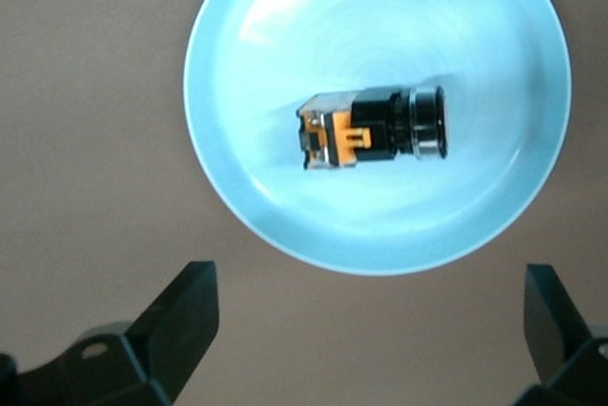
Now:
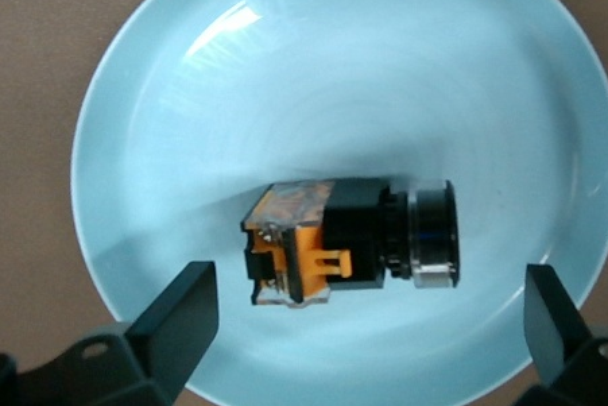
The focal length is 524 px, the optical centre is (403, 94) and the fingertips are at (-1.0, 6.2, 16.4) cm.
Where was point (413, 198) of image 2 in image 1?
[413, 96]
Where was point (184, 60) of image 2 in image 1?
[255, 6]
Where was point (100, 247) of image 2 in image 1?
[202, 130]
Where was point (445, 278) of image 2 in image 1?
[435, 151]
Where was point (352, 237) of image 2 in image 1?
[371, 122]
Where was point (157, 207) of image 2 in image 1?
[239, 108]
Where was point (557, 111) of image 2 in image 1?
[525, 44]
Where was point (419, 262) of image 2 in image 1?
[418, 140]
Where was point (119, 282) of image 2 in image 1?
[213, 153]
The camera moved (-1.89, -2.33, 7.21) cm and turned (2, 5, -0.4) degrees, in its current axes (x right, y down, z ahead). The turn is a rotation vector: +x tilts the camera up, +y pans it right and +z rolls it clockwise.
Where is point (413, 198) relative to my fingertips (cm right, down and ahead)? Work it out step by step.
Match in image 1: (413, 96)
Lens distortion: small
Without the rotation = (413, 96) rotated by (-2, -5, 0.4) degrees = (367, 114)
Parallax in y = 114 − 198 = -84 px
Pixels from centre = 114 − 94 = 20 px
Depth = (focal length × move down − pixels from centre × move ahead) ÷ parallax = (524 × (-2.33) − 20 × 7.21) ÷ (-84) = (-1220.92 − 144.2) ÷ (-84) = -1365.12 ÷ (-84) = 16.3 cm
Right of the camera = (x − centre x) × depth ÷ focal length = (413 − 403) × 16.3 ÷ 524 = 0.3 cm
Down from the camera = (y − centre y) × depth ÷ focal length = (198 − 94) × 16.3 ÷ 524 = 3.2 cm
From the fingertips = (right, down, depth) − fingertips = (0.3, 3.2, 16.3) − (-1.0, 6.2, 16.4) = (1.3, -3.0, -0.1) cm
If I closed now, would that point be between the fingertips? no
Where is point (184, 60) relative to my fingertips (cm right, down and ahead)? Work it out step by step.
Match in image 1: (255, 6)
Lens distortion: small
Without the rotation = (255, 6) rotated by (-2, -5, 0.4) degrees = (206, 21)
Parallax in y = 21 − 60 = -39 px
Pixels from centre = 21 − 94 = -73 px
Depth = (focal length × move down − pixels from centre × move ahead) ÷ parallax = (524 × (-2.33) − (-73) × 7.21) ÷ (-39) = (-1220.92 − (-526.33)) ÷ (-39) = -694.59 ÷ (-39) = 17.8 cm
Right of the camera = (x − centre x) × depth ÷ focal length = (184 − 403) × 17.8 ÷ 524 = -7.4 cm
Down from the camera = (y − centre y) × depth ÷ focal length = (60 − 94) × 17.8 ÷ 524 = -1.2 cm
From the fingertips = (right, down, depth) − fingertips = (-7.4, -1.2, 17.8) − (-1.0, 6.2, 16.4) = (-6.4, -7.4, 1.4) cm
If I closed now, would that point be between the fingertips? no
